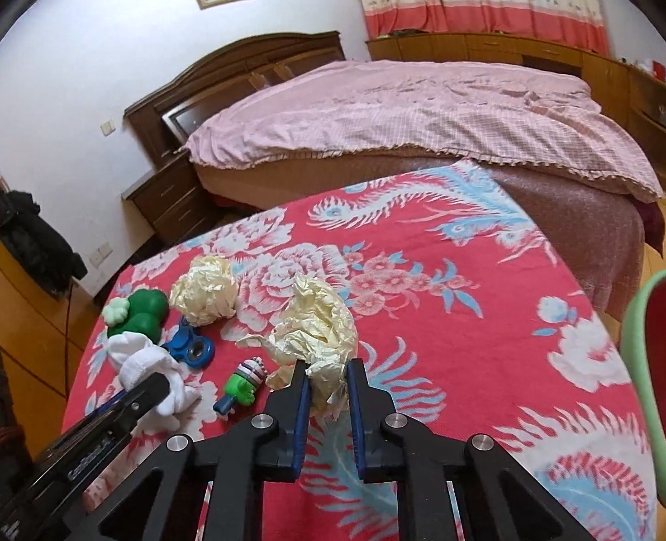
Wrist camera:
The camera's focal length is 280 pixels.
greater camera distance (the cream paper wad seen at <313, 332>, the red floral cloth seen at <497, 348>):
The red floral cloth.
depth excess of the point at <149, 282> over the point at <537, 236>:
13 cm.
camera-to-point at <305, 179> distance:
87 cm.
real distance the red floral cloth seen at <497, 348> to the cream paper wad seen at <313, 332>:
11 cm.
